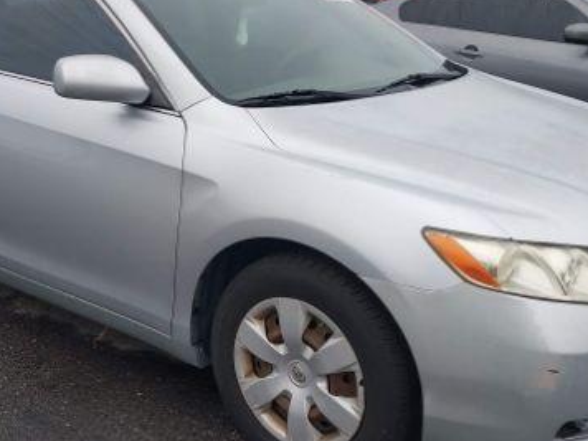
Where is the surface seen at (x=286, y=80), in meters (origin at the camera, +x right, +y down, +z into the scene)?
(-0.03, -0.49, 2.92)

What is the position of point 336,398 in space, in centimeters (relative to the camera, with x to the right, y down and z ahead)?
(12, 51, 242)

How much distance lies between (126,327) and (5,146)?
2.66ft

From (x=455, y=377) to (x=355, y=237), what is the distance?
0.44 metres

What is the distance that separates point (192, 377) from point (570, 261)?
160cm

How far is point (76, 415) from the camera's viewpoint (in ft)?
9.54

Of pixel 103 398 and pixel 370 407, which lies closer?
pixel 370 407

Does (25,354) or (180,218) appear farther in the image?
(25,354)

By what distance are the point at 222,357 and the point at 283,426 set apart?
29cm

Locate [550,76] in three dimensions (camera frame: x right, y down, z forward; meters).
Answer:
(1.84, -1.03, 6.12)

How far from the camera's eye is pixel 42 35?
10.2 feet

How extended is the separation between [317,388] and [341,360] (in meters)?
0.15

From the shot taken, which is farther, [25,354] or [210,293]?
[25,354]

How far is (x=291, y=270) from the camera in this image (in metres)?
2.39

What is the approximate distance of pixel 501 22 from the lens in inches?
257

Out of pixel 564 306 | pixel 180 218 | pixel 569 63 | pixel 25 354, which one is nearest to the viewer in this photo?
pixel 564 306

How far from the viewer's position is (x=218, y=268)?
2.63 metres

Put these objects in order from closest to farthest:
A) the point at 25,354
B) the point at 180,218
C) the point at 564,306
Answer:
the point at 564,306 < the point at 180,218 < the point at 25,354

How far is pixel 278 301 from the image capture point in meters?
2.45

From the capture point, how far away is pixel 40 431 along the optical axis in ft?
9.18

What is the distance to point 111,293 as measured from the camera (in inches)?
113

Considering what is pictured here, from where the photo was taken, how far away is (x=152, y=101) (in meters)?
2.71

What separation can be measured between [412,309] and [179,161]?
882mm
